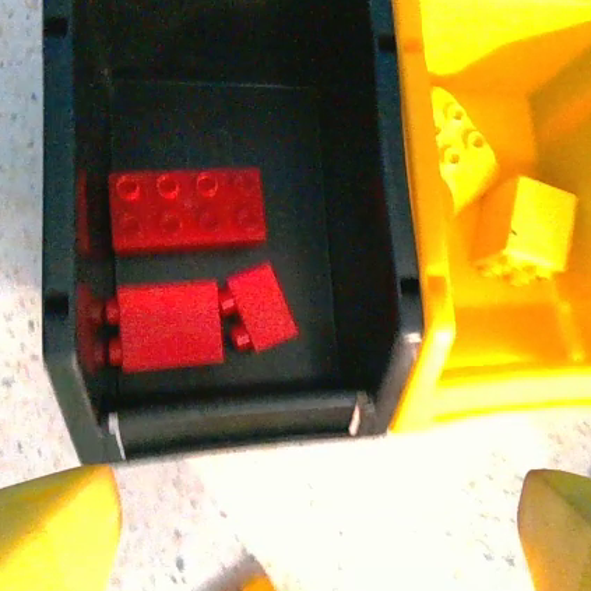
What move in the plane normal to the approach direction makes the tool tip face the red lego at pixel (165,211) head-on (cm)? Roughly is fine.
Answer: Left 6 centimetres / up 0 centimetres.
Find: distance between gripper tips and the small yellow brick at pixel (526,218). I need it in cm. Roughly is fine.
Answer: 20 centimetres.
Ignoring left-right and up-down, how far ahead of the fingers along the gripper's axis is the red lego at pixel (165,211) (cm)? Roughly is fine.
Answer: 15 centimetres.
